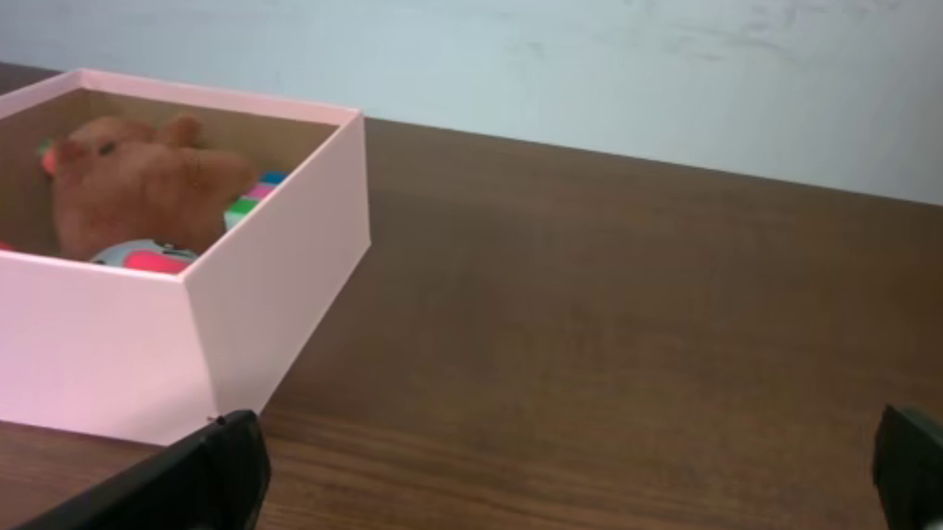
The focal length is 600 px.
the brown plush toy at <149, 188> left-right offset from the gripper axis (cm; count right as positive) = -22.7
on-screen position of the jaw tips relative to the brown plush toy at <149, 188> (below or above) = below
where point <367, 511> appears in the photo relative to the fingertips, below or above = below
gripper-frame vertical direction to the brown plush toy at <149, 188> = down
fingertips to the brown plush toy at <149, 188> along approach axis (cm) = 23.3
